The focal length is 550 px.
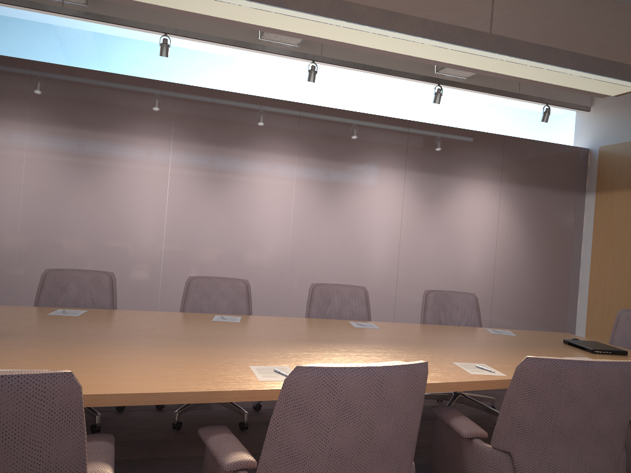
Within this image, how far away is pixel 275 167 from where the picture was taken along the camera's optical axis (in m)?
6.93

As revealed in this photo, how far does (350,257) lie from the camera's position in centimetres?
726

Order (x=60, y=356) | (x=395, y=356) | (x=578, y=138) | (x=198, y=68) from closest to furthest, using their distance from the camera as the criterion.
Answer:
1. (x=60, y=356)
2. (x=395, y=356)
3. (x=198, y=68)
4. (x=578, y=138)

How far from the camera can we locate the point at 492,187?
312 inches

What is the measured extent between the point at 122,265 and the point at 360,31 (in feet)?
14.9

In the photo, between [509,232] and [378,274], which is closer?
[378,274]

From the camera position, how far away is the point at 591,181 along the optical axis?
8.36m

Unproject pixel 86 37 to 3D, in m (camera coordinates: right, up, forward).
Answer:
(-2.73, 2.37, 6.53)

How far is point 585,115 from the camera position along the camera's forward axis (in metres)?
8.58

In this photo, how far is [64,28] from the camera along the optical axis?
645 centimetres

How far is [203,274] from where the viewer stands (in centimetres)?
667

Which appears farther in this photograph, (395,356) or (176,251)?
(176,251)

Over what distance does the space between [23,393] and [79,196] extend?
551cm

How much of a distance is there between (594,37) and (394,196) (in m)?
3.43

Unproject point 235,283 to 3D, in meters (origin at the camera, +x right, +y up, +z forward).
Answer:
(-0.60, -0.36, 4.12)

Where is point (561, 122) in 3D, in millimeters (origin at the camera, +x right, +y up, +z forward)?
(3916, 1808, 8692)

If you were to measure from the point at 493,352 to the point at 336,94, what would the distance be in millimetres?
5248

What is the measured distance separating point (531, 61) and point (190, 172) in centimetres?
441

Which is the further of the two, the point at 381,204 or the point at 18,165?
the point at 381,204

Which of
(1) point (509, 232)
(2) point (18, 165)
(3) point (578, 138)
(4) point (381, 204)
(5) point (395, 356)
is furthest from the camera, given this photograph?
(3) point (578, 138)

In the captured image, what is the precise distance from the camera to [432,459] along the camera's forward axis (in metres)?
2.38

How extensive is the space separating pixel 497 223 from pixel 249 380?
21.8ft

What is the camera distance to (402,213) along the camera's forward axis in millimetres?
7489
